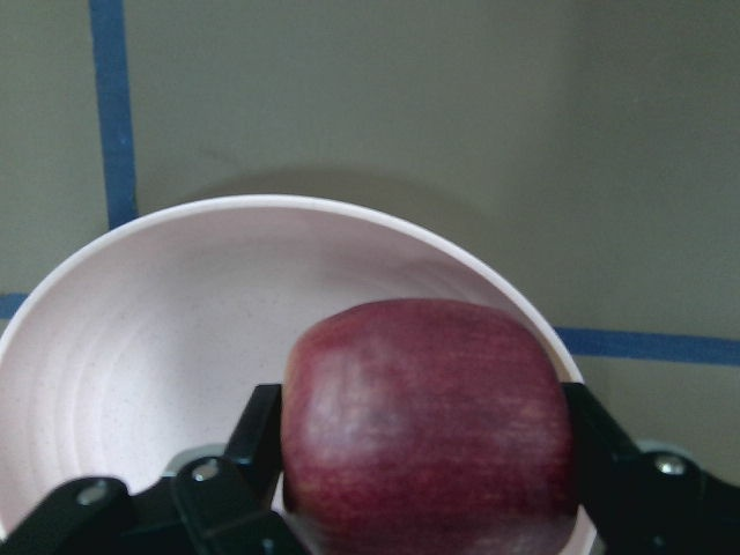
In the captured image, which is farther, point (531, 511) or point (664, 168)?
point (664, 168)

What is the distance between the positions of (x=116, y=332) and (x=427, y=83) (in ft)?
0.413

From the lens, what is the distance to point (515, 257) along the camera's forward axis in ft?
0.572

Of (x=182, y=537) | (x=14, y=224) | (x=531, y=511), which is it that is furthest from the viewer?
(x=14, y=224)

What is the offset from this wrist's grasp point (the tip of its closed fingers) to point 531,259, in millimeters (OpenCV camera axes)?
(38, -44, 15)

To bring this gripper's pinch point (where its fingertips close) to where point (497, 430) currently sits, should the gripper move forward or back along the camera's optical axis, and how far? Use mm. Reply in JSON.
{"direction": "back", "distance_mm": 41}

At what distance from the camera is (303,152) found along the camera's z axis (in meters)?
0.166

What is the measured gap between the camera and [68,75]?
16.1 cm

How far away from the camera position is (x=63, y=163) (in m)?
0.169

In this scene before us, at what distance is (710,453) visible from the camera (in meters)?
0.196

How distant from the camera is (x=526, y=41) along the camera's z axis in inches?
6.11

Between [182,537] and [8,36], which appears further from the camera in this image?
[8,36]

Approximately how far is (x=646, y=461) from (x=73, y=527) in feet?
0.347

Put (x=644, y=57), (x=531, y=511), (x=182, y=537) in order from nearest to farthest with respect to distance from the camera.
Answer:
(x=182, y=537), (x=531, y=511), (x=644, y=57)

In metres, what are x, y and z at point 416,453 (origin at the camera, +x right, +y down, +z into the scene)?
(0.008, 0.038, 0.114)

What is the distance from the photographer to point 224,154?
0.548ft

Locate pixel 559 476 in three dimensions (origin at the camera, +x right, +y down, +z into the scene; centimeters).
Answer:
(3.9, 4.4, 11.8)

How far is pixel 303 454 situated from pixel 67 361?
103mm

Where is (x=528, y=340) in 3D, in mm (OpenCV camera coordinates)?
(38, 16, 136)

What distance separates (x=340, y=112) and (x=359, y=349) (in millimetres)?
76

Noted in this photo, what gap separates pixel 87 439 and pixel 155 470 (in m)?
0.026

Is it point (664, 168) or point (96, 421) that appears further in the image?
point (96, 421)

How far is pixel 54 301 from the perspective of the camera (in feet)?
0.518

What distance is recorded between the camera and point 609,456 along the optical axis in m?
0.113

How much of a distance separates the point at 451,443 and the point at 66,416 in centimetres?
14.1

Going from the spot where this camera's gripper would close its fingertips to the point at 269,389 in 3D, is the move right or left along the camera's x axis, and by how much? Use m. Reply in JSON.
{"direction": "left", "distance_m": 0.041}

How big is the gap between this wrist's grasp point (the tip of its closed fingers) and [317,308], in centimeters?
4.6
